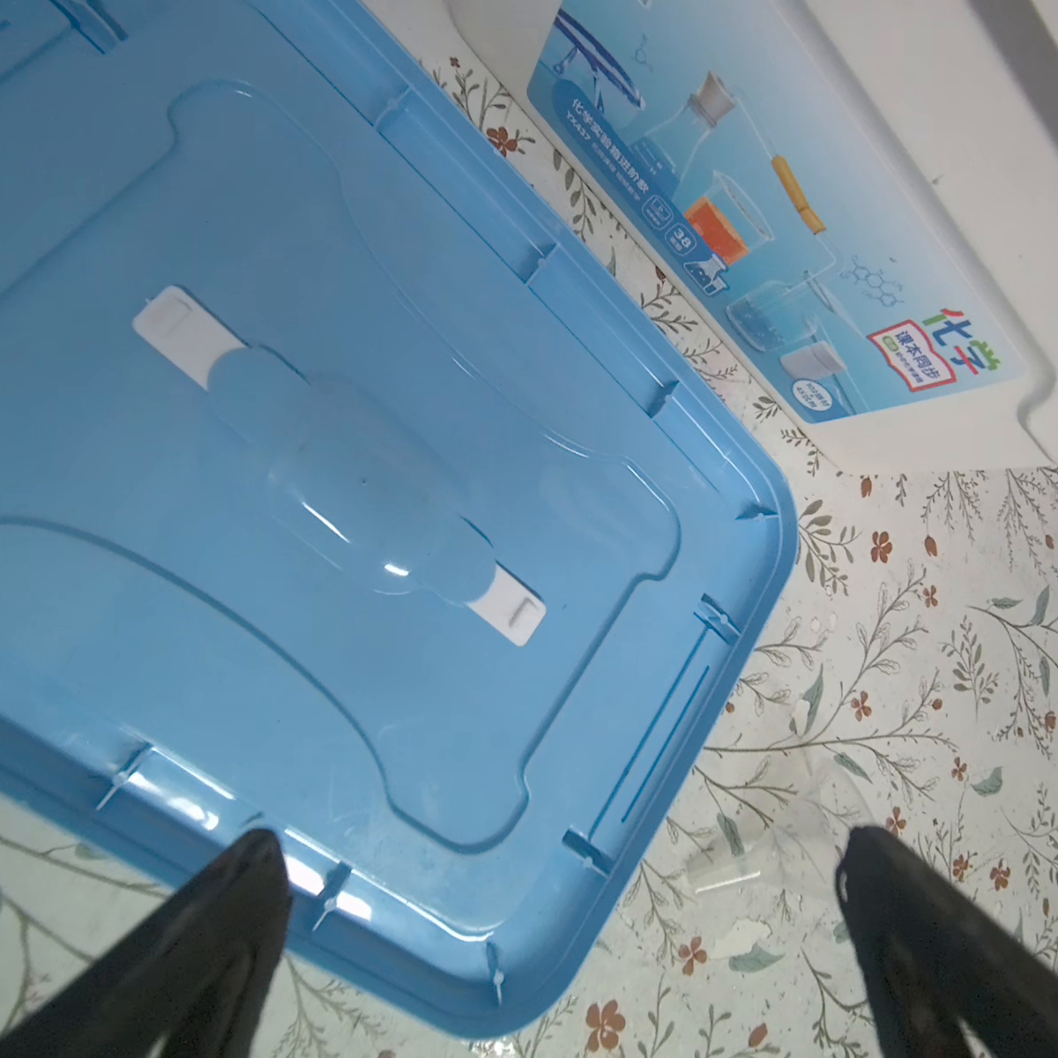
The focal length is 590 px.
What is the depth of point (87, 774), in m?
0.178
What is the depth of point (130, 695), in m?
0.183
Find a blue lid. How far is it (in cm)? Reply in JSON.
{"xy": [279, 516], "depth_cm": 20.1}
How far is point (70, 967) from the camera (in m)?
0.178
